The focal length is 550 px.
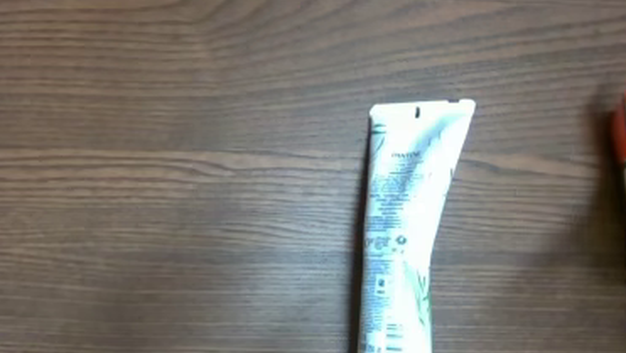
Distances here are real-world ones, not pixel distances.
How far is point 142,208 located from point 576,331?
0.325 metres

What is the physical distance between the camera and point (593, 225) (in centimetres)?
41.2

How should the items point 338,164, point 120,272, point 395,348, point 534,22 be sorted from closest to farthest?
1. point 395,348
2. point 120,272
3. point 338,164
4. point 534,22

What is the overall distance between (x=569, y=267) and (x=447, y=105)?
15.4cm

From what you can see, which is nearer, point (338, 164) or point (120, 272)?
point (120, 272)

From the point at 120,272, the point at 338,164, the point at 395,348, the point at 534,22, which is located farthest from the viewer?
the point at 534,22

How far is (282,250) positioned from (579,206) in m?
0.226

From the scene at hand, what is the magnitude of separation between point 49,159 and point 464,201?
0.298 meters

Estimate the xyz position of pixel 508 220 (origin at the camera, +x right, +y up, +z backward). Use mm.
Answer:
(144, -33, -406)

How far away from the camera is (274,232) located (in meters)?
0.387

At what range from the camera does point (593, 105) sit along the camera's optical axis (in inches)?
16.89

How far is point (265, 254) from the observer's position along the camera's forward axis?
38.4cm

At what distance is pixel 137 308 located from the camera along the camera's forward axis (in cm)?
36.9

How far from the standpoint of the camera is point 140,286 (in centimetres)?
37.2

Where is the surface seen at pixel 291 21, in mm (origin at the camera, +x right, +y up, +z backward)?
(-17, 115, -415)

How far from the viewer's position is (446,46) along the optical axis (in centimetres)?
42.5

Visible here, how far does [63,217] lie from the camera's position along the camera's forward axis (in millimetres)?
374

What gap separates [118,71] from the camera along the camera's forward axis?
395mm

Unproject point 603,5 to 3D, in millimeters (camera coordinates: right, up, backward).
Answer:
(231, 136, -446)

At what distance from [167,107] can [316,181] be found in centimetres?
11.9

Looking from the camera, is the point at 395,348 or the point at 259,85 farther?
the point at 259,85

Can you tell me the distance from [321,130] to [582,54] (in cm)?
21.7

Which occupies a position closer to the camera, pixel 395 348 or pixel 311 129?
pixel 395 348
